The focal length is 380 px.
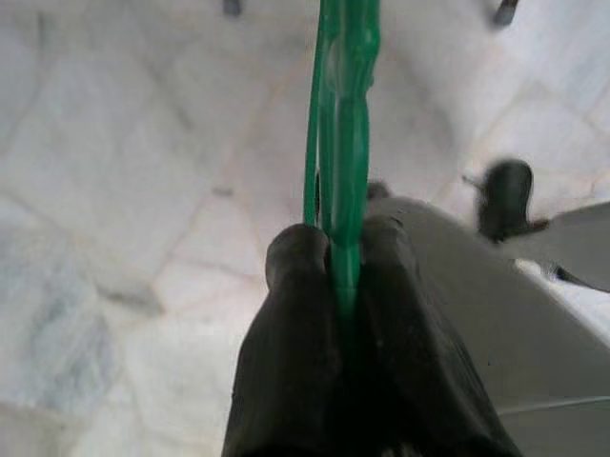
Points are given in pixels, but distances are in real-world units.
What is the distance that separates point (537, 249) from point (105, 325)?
664 millimetres

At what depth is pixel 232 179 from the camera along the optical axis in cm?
60.1

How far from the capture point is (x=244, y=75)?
1.881 ft

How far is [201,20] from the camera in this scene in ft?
1.847

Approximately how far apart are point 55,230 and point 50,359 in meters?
0.231

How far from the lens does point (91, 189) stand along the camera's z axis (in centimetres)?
61.5

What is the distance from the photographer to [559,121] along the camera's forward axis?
0.575 metres

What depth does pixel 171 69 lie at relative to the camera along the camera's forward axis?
57.8 centimetres

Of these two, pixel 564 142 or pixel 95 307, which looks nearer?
pixel 564 142

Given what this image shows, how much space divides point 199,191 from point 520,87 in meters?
0.514

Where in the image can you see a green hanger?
[343,113]

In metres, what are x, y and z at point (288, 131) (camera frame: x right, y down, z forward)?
(-0.029, -0.152, 0.584)

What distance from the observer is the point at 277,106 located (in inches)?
22.77

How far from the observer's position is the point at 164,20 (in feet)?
1.857

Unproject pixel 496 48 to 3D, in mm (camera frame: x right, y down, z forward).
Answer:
(277, -270, 559)

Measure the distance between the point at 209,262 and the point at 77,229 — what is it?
22.5cm

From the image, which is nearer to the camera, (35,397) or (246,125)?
(246,125)
